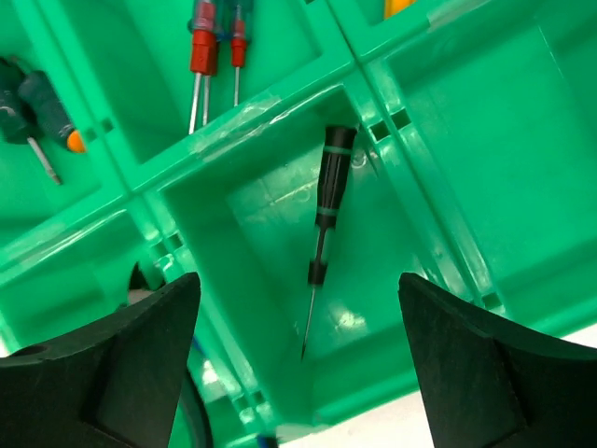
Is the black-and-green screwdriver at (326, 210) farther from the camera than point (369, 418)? No.
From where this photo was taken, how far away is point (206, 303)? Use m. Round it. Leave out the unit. 0.18
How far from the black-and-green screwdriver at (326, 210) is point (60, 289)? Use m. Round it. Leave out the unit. 0.18
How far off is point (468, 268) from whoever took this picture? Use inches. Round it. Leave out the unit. 6
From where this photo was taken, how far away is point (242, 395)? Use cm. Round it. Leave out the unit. 18
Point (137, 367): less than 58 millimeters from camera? No.
